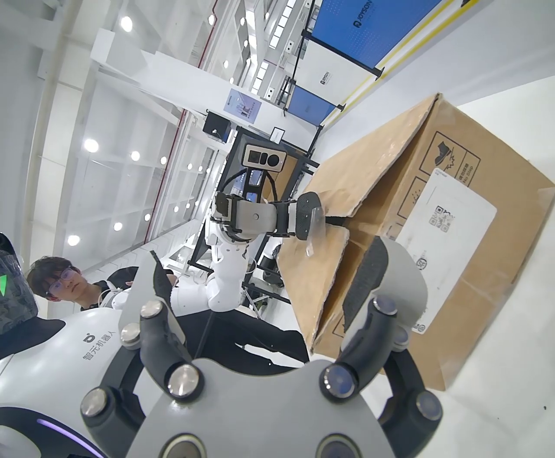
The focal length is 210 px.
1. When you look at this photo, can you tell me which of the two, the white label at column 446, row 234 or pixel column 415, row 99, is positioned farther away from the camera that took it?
Pixel column 415, row 99
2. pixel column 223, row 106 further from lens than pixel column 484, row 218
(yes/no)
Yes
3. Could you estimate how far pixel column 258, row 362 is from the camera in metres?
Roughly 0.92 meters
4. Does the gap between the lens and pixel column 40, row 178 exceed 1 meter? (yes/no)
Yes
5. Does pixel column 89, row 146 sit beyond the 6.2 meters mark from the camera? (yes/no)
No
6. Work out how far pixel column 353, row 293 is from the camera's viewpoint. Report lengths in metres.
Roughly 0.09 meters
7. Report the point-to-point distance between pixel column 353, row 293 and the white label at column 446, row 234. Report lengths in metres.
Roughly 0.15 meters
